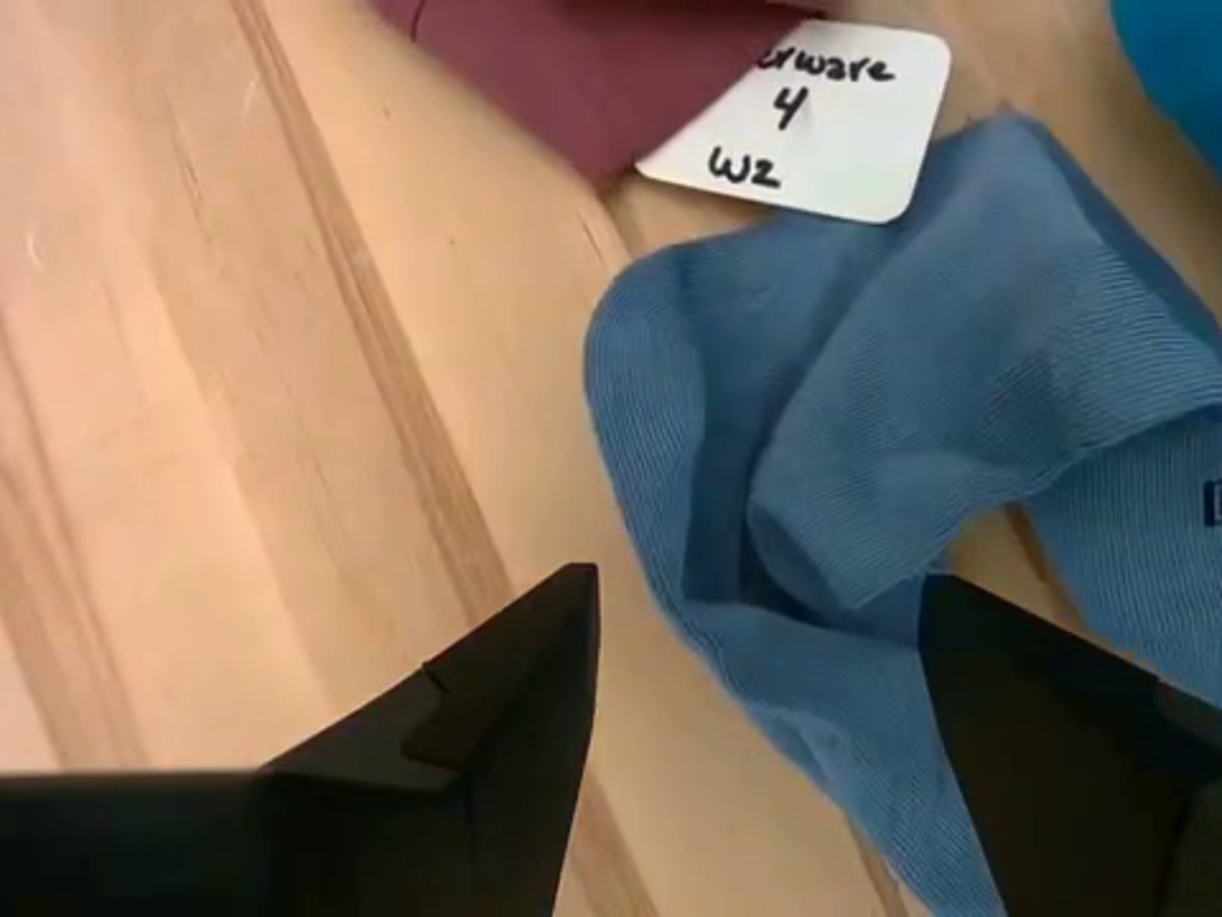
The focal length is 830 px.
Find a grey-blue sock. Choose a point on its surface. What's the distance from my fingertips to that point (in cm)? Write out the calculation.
Where the fingertips would meet: pixel (769, 605), depth ~ 10.9 cm
Grey-blue sock: pixel (966, 434), depth ~ 12.3 cm
Forward = object depth - fingertip depth = 12.3 - 10.9 = 1.4 cm
Right of the fingertips ~ 3.1 cm
Down from the fingertips ~ -2.3 cm
Total distance = sqrt(forward**2 + right**2 + down**2) = sqrt(1.4**2 + 3.1**2 + (-2.3)**2) = 4.1 cm
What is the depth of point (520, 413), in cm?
15.7
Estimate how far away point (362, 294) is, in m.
0.161
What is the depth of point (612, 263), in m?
0.155
